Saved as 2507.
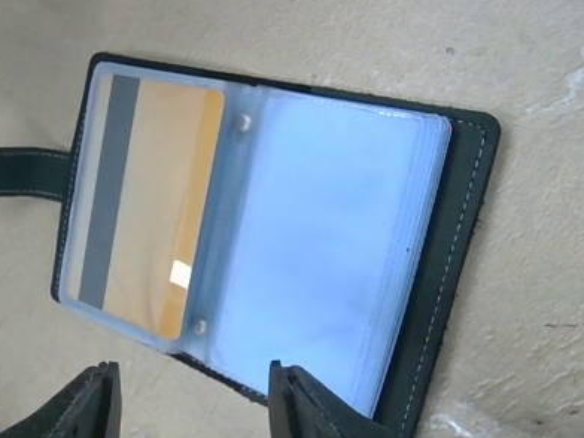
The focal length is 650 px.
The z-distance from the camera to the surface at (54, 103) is 10.5 in.
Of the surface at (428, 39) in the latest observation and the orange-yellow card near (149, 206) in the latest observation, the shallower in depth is the surface at (428, 39) in the latest observation.
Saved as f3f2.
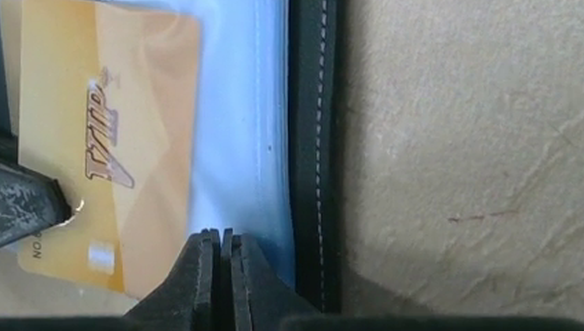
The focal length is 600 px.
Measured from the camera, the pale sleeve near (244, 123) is 5.5 in away.
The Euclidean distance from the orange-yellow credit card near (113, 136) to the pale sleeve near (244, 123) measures 1.7 in.
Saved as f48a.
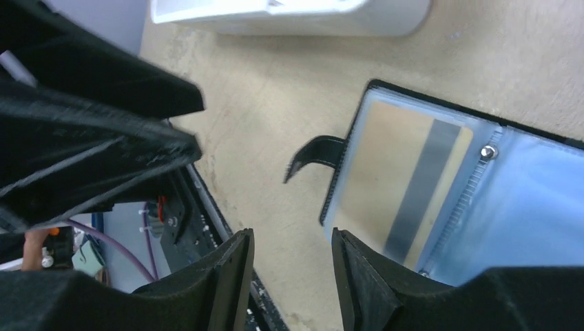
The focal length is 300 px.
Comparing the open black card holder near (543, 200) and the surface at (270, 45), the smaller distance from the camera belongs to the open black card holder near (543, 200).
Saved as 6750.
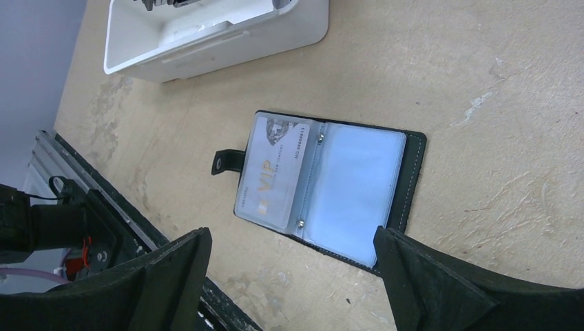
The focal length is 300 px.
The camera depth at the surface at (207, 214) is 12.5 in.
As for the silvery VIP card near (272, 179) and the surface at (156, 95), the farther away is the surface at (156, 95).
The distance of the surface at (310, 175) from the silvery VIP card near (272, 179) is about 1.3 in.
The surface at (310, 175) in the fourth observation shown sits 9.6 in from the camera.
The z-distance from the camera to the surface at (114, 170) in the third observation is 5.4 in.
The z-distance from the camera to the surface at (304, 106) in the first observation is 8.0 in.
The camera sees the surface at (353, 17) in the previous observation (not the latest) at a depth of 5.4 in.
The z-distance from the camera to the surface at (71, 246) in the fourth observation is 16.8 in.
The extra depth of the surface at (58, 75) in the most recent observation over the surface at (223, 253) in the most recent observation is 10.8 in.
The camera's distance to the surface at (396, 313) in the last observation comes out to 4.7 in.
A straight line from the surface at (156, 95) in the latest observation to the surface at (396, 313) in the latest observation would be 15.2 in long.
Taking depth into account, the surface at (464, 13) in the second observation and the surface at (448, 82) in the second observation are 0.5 in apart.
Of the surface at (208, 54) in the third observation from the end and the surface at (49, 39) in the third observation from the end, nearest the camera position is the surface at (208, 54) in the third observation from the end.
